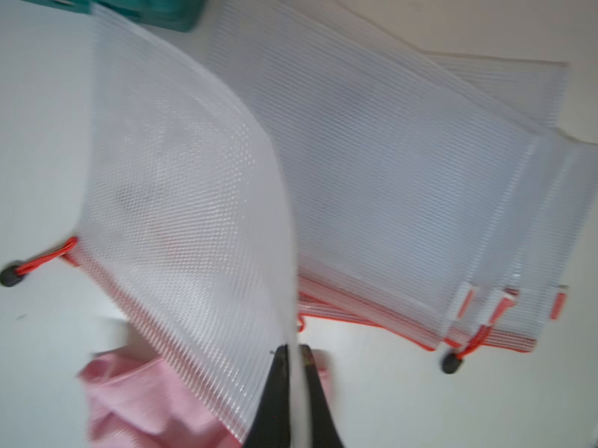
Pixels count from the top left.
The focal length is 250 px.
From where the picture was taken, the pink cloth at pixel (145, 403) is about 0.22 m away.
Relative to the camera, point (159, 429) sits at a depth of 0.22 m.
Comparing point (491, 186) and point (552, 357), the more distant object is point (552, 357).
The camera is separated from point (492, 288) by 0.23 m.
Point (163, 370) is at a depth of 0.22 m.
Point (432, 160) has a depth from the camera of 0.20 m.
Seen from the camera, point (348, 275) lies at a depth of 0.21 m.
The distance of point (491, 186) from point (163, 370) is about 0.31 m.
